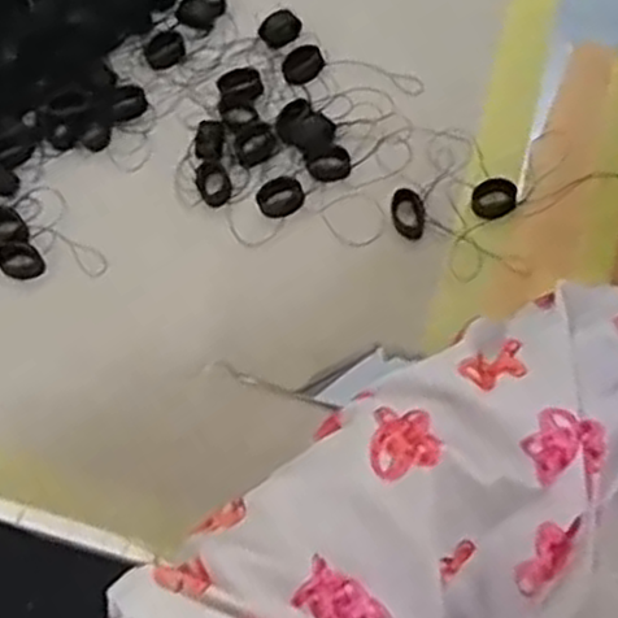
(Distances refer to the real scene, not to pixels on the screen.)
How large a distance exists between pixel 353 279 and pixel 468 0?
6.49 inches

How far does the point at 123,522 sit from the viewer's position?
14.89 inches

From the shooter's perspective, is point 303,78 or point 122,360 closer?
point 122,360

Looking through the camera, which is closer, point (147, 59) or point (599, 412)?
point (599, 412)

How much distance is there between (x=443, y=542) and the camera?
303mm

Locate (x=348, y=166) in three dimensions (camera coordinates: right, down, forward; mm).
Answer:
(18, -66, 418)

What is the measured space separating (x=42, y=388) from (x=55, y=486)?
0.135 feet

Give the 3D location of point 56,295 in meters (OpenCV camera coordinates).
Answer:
(-0.110, -0.007, 0.417)

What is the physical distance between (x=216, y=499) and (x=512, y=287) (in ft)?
0.486

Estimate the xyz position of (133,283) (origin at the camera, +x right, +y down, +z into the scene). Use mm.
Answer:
(-77, -12, 416)

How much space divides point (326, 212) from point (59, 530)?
16.8 centimetres

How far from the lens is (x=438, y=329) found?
38.6 cm

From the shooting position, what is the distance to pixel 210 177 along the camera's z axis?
0.427 m

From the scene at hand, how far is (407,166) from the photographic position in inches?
16.35

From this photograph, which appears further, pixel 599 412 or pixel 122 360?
pixel 122 360

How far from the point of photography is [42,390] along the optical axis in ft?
1.309

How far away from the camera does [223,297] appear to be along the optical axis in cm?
40.6

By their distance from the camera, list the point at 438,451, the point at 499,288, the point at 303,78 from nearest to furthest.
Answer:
the point at 438,451 → the point at 499,288 → the point at 303,78

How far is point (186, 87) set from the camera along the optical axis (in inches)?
17.74

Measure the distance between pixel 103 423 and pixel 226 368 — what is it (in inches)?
2.12

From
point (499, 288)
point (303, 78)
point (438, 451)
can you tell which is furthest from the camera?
point (303, 78)

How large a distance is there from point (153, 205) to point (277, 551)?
189mm

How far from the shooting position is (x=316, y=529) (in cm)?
30.1
